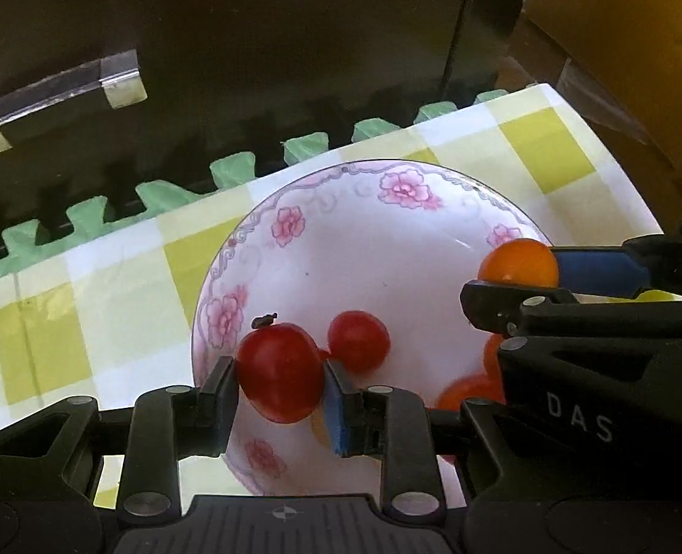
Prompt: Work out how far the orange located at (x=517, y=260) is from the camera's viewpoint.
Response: 16.6 cm

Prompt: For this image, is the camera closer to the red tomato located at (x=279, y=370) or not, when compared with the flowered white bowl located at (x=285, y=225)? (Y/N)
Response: Y

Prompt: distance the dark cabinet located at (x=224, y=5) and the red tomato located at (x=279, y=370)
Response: 16.2 cm

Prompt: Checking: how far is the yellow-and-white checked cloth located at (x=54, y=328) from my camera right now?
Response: 20.9 cm

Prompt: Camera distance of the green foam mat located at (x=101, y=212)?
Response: 24.0 cm

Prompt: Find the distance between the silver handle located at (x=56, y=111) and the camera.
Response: 16.6 cm

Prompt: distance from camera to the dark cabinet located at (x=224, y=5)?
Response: 17.8 cm

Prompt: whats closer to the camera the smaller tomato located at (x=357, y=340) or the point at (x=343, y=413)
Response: The point at (x=343, y=413)

